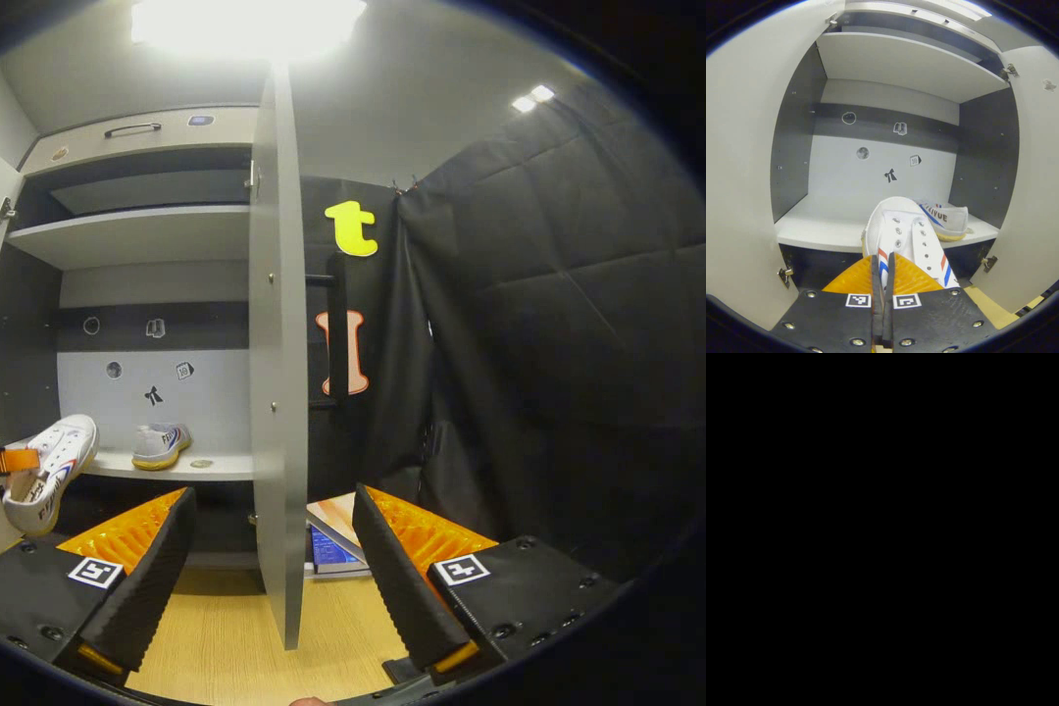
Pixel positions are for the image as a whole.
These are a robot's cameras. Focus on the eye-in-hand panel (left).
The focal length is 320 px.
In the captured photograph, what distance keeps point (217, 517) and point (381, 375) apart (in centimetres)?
74.3

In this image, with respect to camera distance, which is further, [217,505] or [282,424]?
[217,505]

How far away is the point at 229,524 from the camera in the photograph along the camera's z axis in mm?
495

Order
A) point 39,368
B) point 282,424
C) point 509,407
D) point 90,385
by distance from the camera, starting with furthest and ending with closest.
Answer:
point 509,407 > point 90,385 > point 39,368 > point 282,424

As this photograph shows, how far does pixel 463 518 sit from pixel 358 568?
0.58 metres

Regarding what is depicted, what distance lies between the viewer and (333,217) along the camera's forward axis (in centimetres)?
109.0

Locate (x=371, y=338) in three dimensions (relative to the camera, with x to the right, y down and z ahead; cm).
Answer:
(6.8, -5.5, 109.0)

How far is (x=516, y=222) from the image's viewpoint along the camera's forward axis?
69.1cm

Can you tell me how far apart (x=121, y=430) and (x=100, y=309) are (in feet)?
1.08

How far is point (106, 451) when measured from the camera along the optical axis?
1.307ft

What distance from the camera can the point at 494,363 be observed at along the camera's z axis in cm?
85.5

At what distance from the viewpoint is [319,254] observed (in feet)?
3.43

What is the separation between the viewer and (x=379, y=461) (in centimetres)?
107.5

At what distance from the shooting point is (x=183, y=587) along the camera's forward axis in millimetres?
369

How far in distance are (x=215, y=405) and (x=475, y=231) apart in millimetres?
903

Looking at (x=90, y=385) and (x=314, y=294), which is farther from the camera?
(x=314, y=294)

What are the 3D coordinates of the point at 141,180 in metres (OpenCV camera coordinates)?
(-0.384, -0.402, 0.427)
